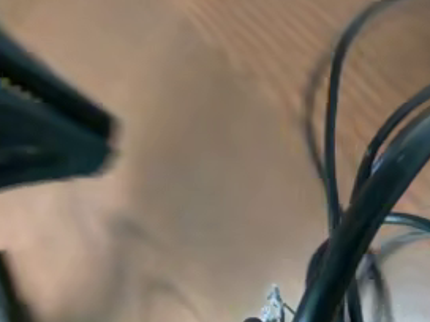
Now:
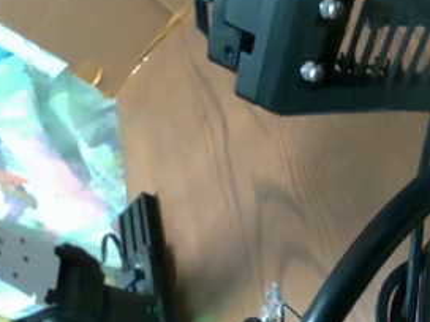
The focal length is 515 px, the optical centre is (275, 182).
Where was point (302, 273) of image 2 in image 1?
[168, 309]
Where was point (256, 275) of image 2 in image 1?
[123, 317]
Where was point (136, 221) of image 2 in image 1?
out of view
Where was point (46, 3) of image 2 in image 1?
out of view
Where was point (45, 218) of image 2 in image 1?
out of view
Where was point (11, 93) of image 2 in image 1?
out of view
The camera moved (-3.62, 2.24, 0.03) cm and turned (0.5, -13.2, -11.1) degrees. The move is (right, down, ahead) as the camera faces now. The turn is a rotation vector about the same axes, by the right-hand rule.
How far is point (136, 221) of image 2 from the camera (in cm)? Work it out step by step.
In image 1: out of view, so can't triangulate
Depth ≈ 70.6 cm
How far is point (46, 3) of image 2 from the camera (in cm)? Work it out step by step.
In image 1: out of view, so can't triangulate
Depth ≈ 87.0 cm
